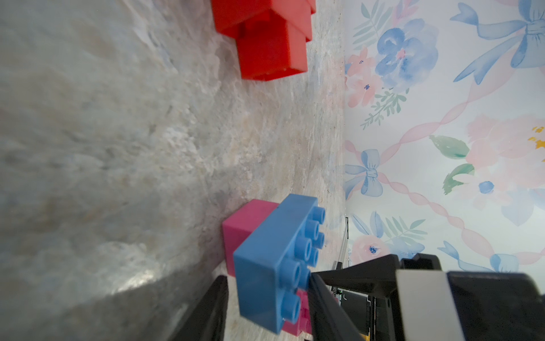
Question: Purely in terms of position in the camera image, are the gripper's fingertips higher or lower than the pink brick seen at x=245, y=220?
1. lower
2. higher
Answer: 1

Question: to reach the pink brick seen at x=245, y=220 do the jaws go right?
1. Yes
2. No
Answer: 2

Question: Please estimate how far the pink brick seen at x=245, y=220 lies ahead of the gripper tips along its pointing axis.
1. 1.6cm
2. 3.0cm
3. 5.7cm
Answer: 1

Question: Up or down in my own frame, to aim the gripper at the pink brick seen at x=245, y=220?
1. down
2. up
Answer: 2

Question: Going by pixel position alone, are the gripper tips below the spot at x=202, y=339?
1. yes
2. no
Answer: 2

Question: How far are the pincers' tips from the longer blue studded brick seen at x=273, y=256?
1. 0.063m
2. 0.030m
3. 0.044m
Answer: 2

